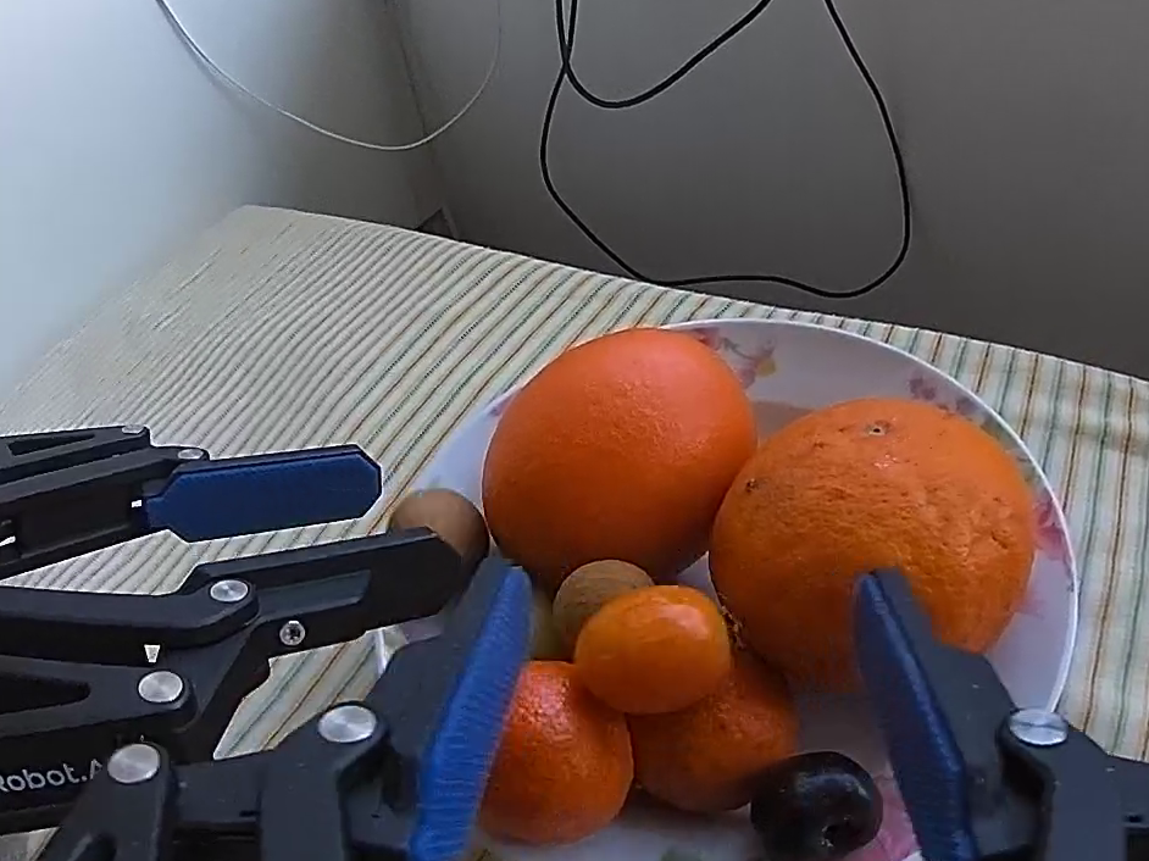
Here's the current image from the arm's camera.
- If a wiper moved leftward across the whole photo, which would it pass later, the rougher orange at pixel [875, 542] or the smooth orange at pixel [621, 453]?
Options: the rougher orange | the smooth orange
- the smooth orange
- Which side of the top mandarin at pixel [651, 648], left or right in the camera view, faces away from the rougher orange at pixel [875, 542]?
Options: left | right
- left
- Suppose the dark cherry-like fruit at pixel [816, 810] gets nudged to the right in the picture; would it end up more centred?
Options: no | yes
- no
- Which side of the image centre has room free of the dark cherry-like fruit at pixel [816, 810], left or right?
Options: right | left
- left
